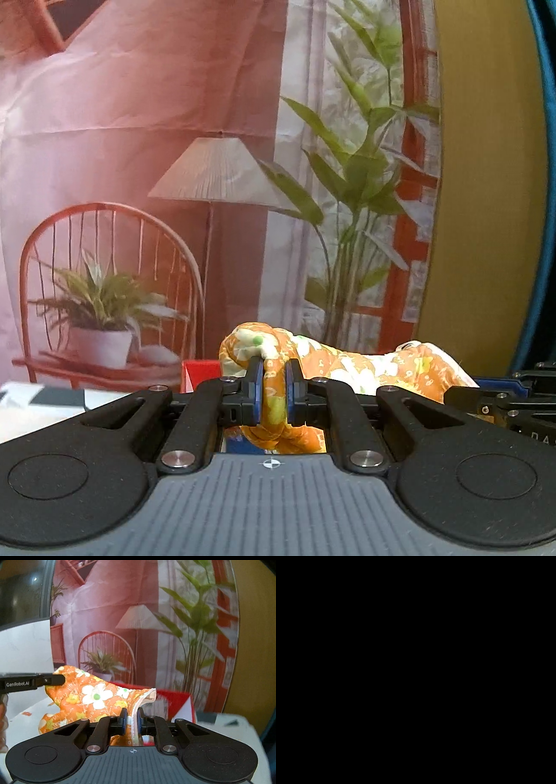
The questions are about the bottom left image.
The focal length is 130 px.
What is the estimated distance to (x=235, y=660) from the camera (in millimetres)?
442

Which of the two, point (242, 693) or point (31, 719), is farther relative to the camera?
point (242, 693)

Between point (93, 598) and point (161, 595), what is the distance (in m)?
0.390

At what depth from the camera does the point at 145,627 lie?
1.876ft

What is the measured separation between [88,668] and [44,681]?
60.7 centimetres

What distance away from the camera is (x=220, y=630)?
0.436 metres

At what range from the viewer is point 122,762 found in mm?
48

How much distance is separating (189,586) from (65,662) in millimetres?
915

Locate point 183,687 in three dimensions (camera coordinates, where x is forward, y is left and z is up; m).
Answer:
(0.600, -0.254, -0.038)

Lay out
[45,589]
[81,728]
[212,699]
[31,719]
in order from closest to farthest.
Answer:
[81,728] → [31,719] → [212,699] → [45,589]

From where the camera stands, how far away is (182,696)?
37.5 cm

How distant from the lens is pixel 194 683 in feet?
1.861

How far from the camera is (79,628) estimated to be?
2.337 ft

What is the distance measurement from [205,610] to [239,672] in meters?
0.325

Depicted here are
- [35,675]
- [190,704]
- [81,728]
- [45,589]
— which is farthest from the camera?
[45,589]

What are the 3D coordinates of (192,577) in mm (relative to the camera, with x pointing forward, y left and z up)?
(393, -273, 465)

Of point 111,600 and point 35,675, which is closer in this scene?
point 35,675

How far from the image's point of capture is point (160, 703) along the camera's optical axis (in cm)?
40.6

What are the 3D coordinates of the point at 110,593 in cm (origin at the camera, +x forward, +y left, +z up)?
(56.5, 11.1, 46.1)

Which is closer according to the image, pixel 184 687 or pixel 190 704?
pixel 190 704

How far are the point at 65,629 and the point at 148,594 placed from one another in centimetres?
60.1

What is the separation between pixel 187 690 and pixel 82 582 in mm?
899

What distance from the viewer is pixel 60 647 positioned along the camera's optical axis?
828 millimetres
